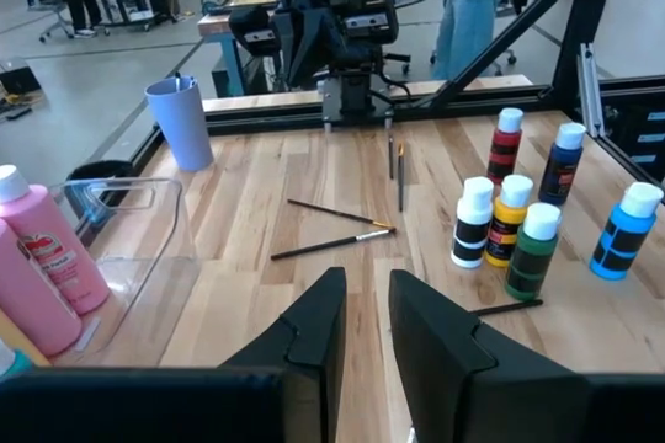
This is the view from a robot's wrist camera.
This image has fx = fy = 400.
Reading the image from left to right, which do you come to first, the yellow-orange bottle at [511, 201] or the small bottle at [632, 219]?
Answer: the yellow-orange bottle
Which direction, right or left, should a viewer glance to move from the yellow-orange bottle at [511, 201] over to the small bottle at [632, 219] in this picture?
Answer: right
